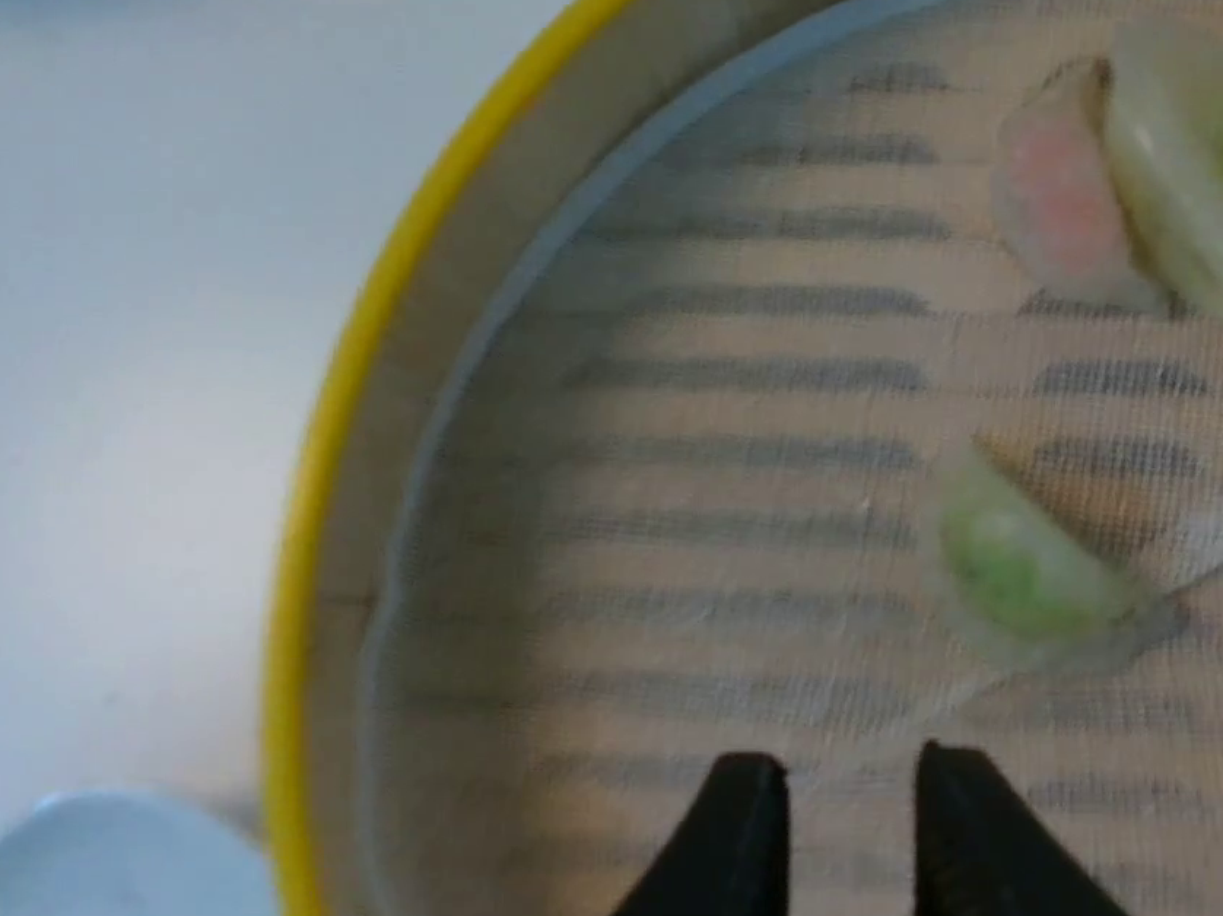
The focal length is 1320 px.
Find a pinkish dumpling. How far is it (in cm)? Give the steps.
Location: (1054, 196)
Edges: (1030, 100), (1093, 302)
Size in the image = √((1093 - 1030)² + (302 - 100)²) = 212 px
Physical size ≈ 3.7 cm
Distance from the camera = focal length × physical size / size in the image = 1320 × 3.7 / 212 = 23.0 cm
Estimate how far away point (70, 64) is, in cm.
30.7
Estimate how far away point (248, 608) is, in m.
0.276
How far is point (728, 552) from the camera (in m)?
0.227
